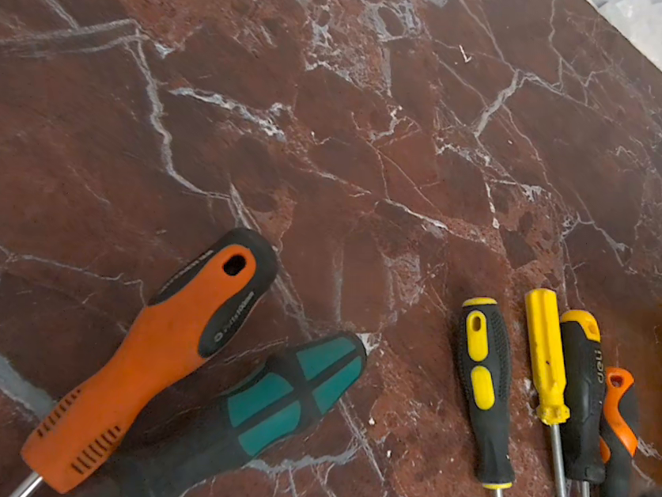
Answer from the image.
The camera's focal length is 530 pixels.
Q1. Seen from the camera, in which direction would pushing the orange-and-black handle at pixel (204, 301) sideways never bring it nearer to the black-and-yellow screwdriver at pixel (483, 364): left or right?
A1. Left.

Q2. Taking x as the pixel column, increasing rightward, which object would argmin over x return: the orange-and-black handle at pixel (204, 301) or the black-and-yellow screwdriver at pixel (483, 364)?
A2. The orange-and-black handle.

